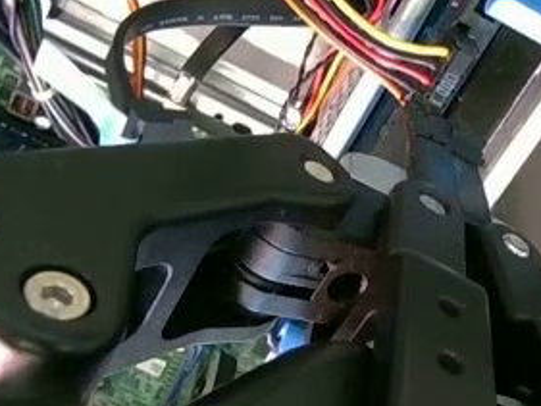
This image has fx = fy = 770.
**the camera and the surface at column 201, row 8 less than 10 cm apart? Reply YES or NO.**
NO

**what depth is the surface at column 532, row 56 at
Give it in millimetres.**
Maybe 170 mm.

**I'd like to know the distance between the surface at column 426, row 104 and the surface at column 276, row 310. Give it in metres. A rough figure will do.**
My estimate is 0.07 m.

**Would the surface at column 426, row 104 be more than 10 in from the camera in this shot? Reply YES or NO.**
NO

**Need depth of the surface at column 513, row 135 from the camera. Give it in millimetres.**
Roughly 178 mm.

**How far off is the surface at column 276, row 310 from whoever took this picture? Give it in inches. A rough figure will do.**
The surface at column 276, row 310 sits about 5 in away.

